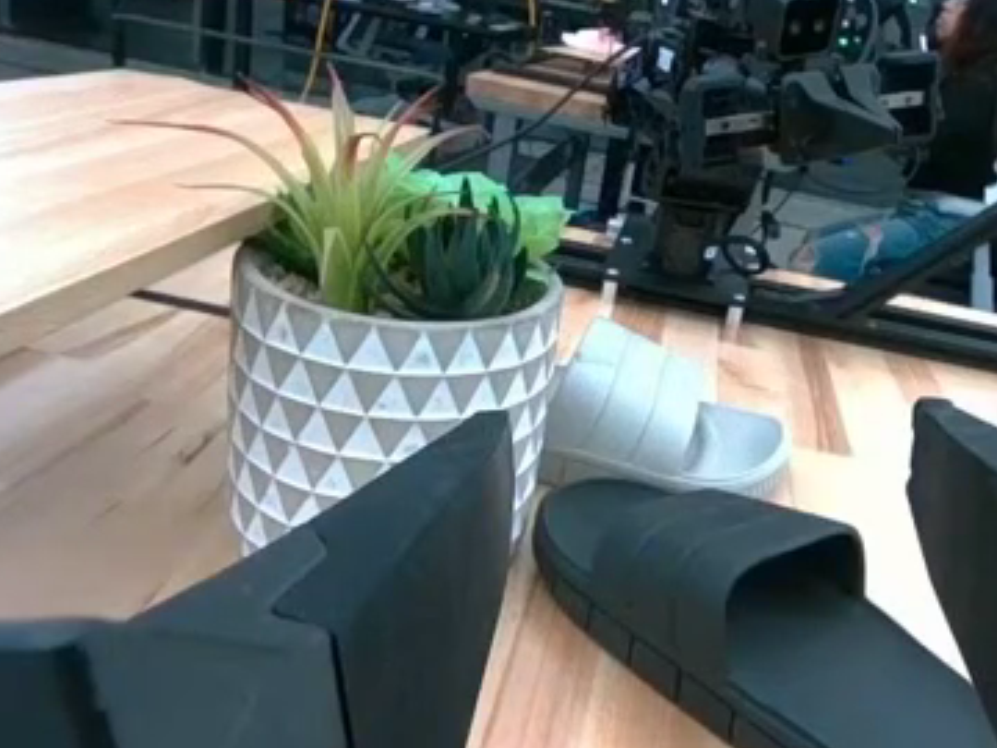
Test item: indicate whether the white patterned pot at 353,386 is located left or right of the gripper. Use a full sentence.
The white patterned pot is positioned to the gripper's left.

Are my finger tips less than 0.33 meters off from the black slide at 704,580?
yes

What's the camera's distance to the light grey slide at 635,430? Use a full sentence.
The estimated depth of the light grey slide at 635,430 from the camera is 0.455 meters.

Compute the distance along the gripper's forward axis from the finger tips to the white patterned pot. Use a full sentence.
The remaining forward travel before the fingers are even with the white patterned pot is 0.192 meters.

